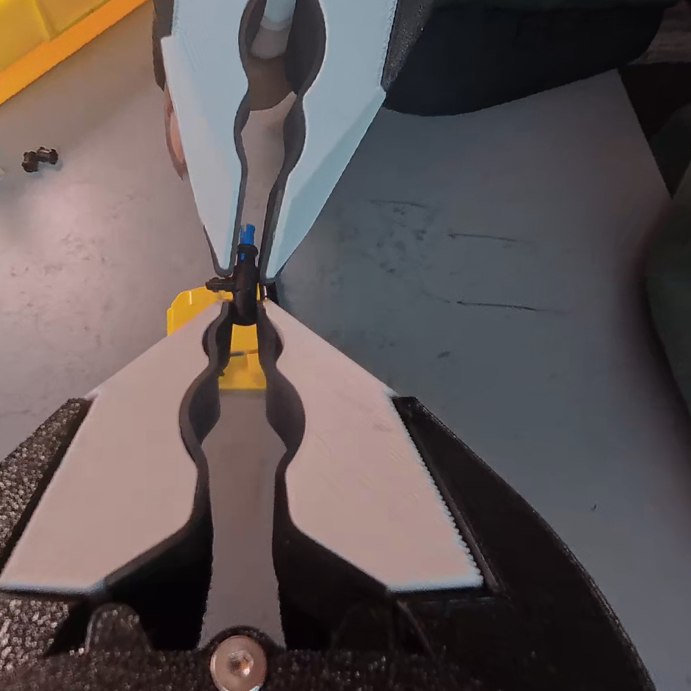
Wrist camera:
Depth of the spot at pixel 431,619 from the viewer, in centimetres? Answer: 6.3
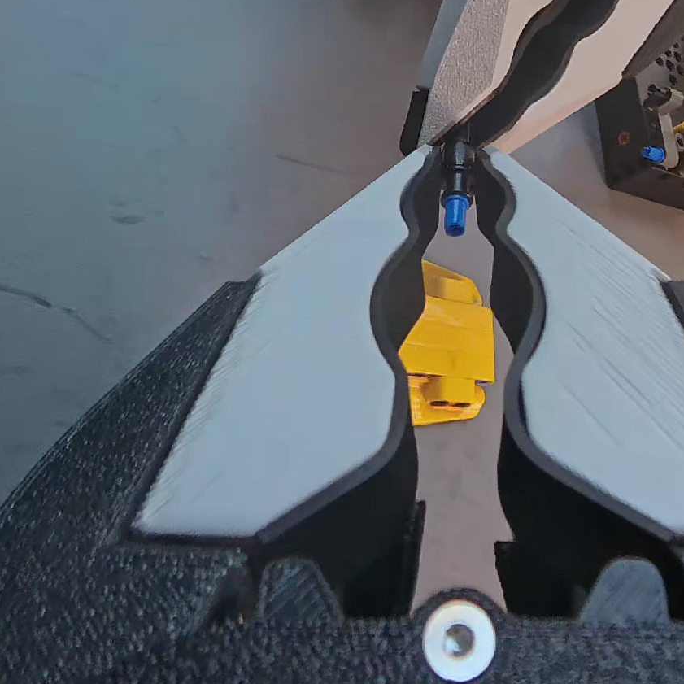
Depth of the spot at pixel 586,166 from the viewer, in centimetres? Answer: 25.9
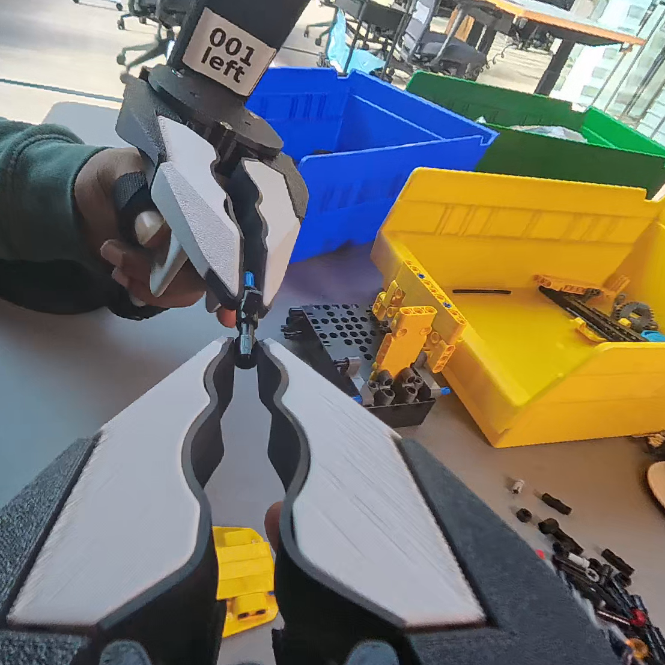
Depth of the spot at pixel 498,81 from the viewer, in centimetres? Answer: 482.0
